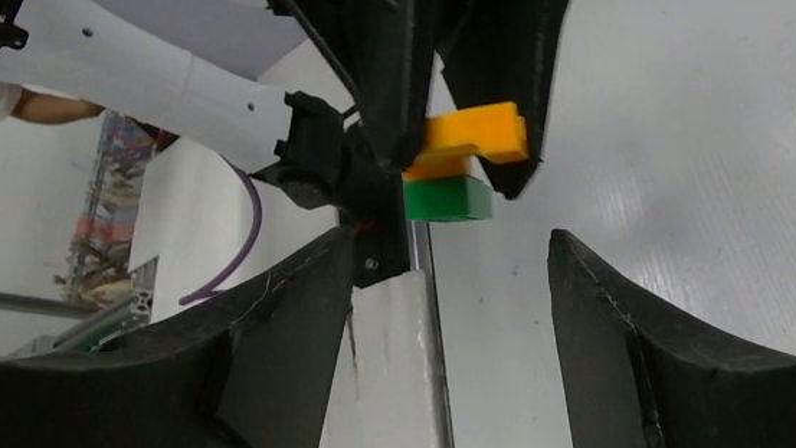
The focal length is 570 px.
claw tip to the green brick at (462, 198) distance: 18 millimeters
